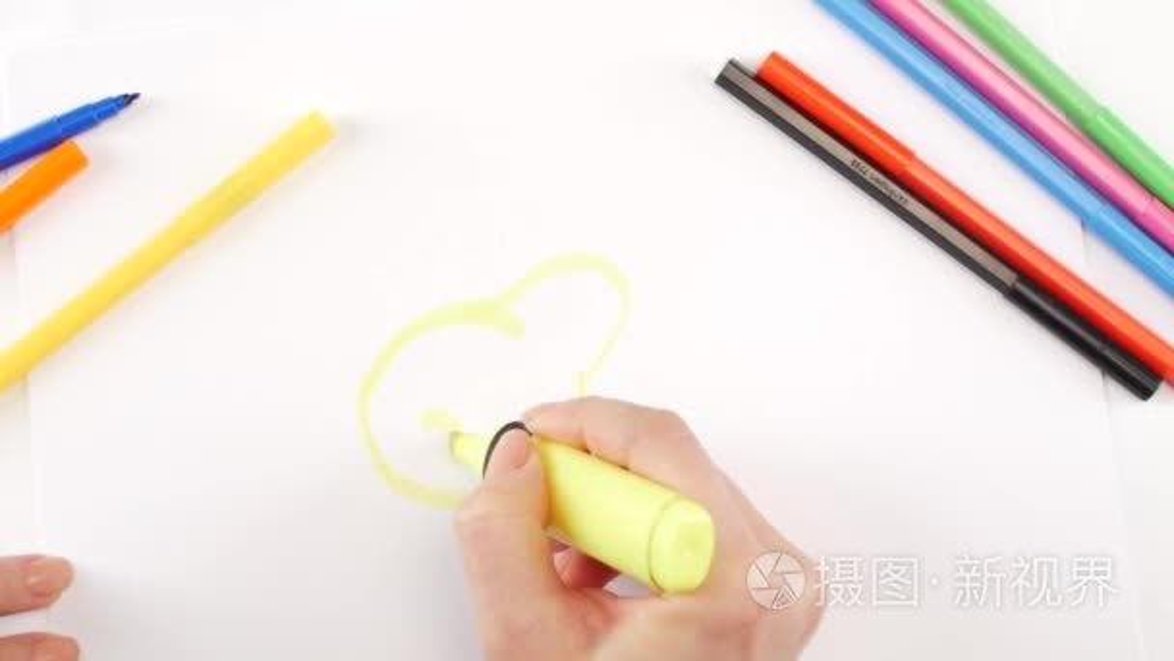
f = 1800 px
Grasp planning: width of the yellow felt-tip pen at (614, 513)?
A: 1.1 centimetres
B: 2.4 centimetres
B: 2.4 centimetres
Grasp planning: width of the red pen cap at (835, 114), in centimetres?
1.0 centimetres
Grasp planning: width of the black felt-tip pen at (945, 232), in centimetres?
0.8 centimetres
